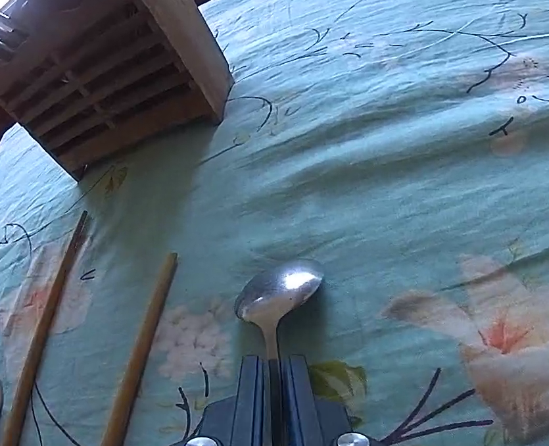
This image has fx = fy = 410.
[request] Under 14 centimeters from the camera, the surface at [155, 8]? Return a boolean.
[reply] False
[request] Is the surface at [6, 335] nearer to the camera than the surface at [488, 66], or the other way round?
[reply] The surface at [488, 66].
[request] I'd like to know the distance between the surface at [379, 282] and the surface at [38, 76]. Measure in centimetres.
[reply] 24.5 centimeters.
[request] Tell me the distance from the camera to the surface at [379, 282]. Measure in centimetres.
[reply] 13.3 centimeters.
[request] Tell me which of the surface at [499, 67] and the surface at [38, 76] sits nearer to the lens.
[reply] The surface at [499, 67].
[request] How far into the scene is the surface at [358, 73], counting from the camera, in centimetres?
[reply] 22.3 centimeters.
